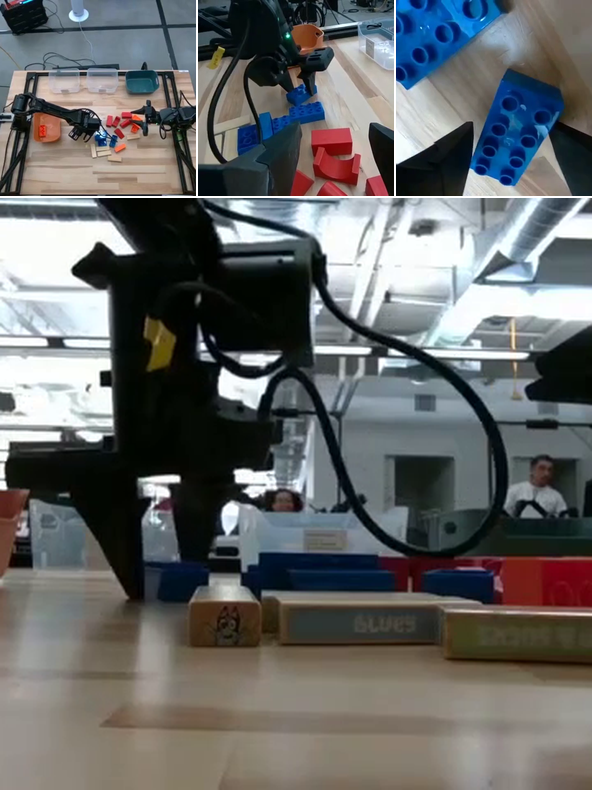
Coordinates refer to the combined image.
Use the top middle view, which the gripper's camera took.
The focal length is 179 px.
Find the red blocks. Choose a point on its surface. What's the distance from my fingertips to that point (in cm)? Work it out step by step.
Where the fingertips would meet: at (338, 130), depth ≈ 10.9 cm
Red blocks: at (331, 142), depth ≈ 25.8 cm
Ahead = object depth - fingertip depth = 25.8 - 10.9 = 14.9 cm
Right of the fingertips ≈ 0.4 cm
Down from the fingertips ≈ 4.3 cm
Distance = √(ahead² + right² + down²) = √(14.9² + 0.4² + 4.3²) = 15.5 cm
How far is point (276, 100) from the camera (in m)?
0.401
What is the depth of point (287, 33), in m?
0.294
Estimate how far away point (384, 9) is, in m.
4.238
